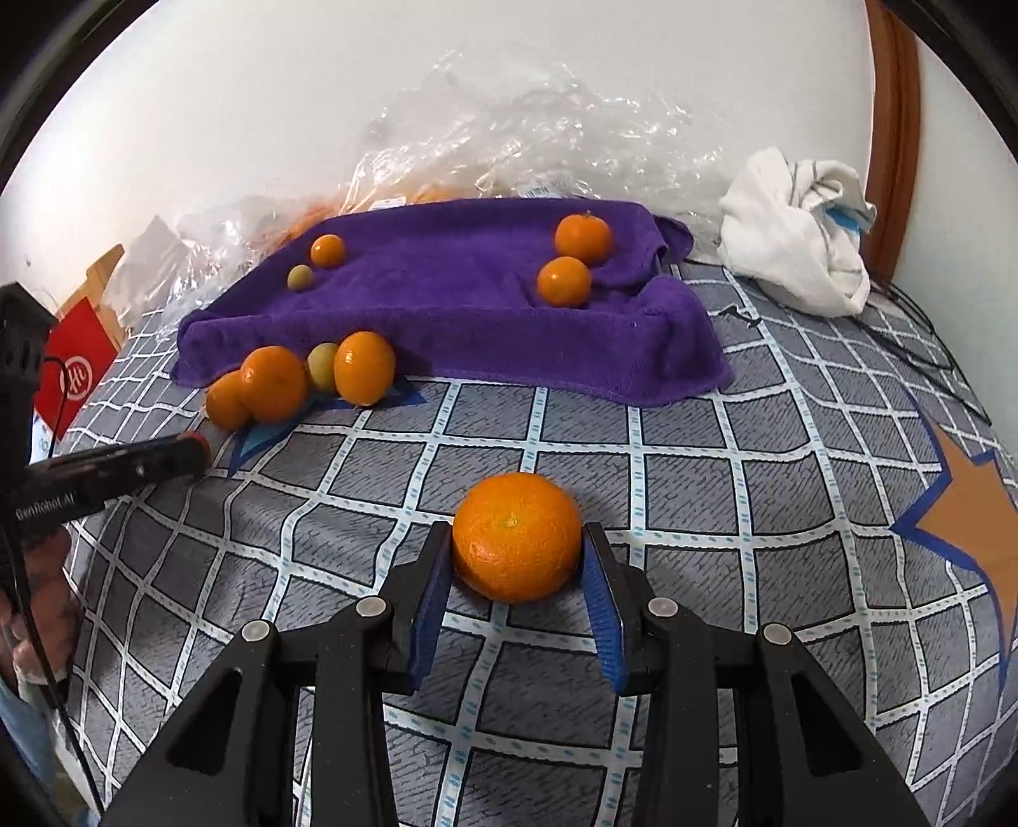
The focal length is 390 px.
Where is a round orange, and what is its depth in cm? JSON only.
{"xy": [517, 527], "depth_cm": 10.3}
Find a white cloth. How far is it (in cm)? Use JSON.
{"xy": [793, 222], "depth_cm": 19.1}
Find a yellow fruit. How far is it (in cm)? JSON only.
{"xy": [323, 357], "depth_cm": 18.6}
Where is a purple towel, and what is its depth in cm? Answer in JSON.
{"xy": [439, 280], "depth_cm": 26.8}
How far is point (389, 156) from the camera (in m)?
0.37
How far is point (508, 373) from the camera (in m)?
0.19
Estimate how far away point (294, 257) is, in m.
0.31
